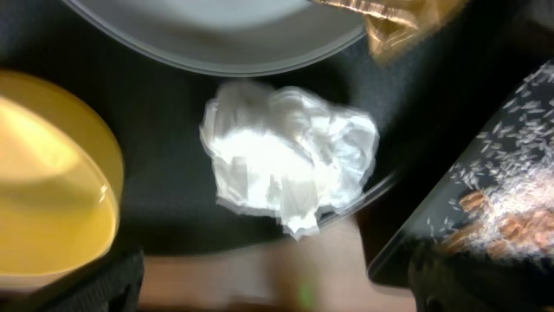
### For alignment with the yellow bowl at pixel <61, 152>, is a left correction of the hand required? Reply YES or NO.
YES

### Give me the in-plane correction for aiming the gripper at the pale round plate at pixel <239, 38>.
left: 1.8 centimeters, up: 6.6 centimeters

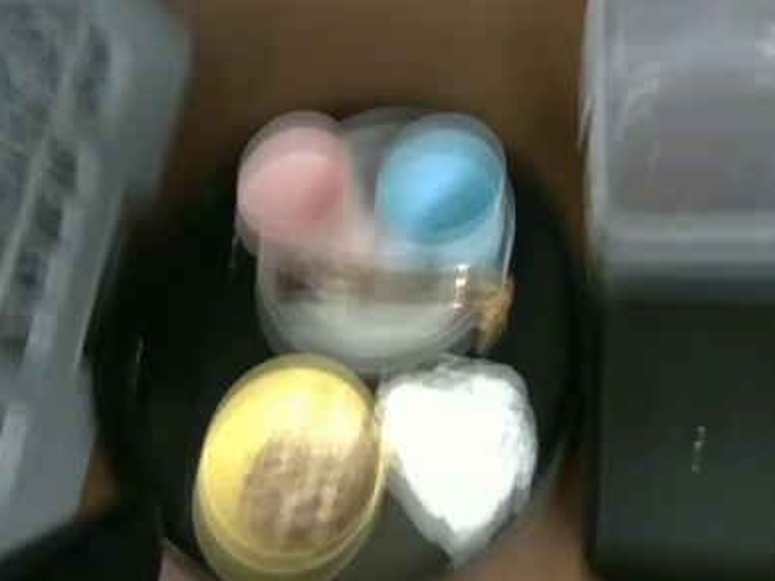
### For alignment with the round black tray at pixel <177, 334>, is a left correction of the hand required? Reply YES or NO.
YES

